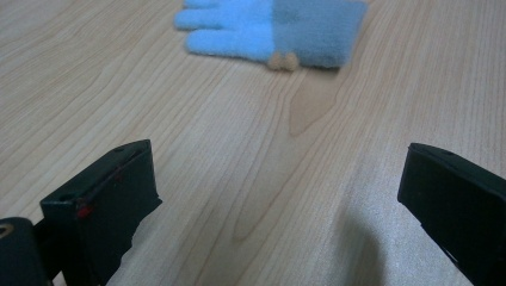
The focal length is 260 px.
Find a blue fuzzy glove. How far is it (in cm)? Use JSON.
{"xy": [283, 32], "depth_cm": 15.9}
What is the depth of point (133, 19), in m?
0.198
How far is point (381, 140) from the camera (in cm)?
13.1
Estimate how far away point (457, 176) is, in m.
0.066
